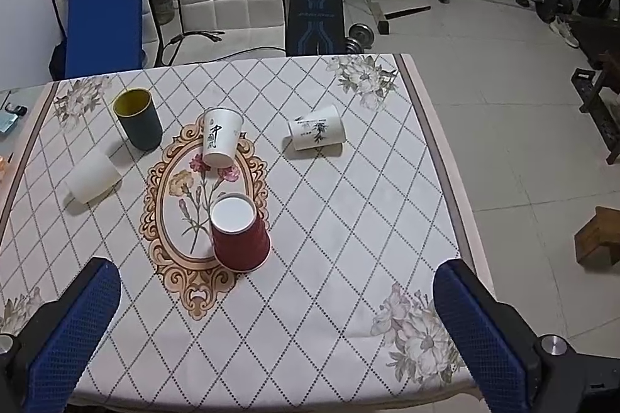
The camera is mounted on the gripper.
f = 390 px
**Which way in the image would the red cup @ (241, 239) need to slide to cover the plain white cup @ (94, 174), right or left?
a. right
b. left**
b

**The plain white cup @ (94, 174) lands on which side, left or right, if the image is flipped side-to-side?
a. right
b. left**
a

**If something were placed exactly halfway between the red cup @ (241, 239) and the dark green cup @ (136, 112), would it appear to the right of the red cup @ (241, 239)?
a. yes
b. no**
b

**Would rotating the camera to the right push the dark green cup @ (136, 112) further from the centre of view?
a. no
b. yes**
b

